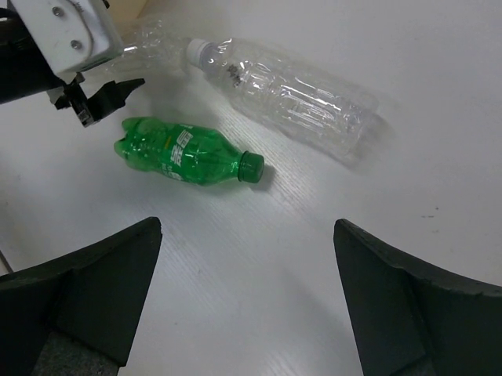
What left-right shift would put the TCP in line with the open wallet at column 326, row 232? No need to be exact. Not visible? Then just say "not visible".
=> not visible
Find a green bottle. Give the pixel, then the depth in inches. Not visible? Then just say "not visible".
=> column 184, row 153, 12 inches
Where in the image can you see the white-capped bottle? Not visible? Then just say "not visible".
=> column 290, row 90
